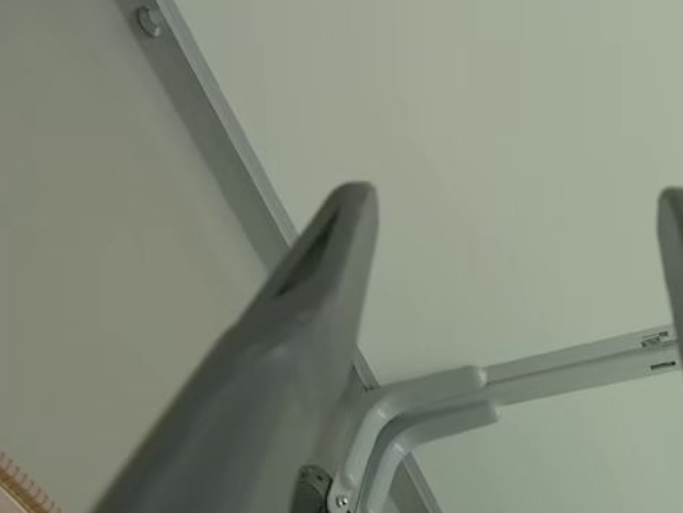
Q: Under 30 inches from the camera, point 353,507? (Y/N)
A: N.
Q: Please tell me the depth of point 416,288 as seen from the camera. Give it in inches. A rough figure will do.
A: It's 37 inches away.
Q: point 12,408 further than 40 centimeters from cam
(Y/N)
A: Y.
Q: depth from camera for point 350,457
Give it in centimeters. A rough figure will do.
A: Roughly 97 centimeters.
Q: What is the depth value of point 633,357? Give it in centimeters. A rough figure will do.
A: Looks like 92 centimeters.
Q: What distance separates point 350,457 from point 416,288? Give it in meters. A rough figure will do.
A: Straight line: 0.23 meters.
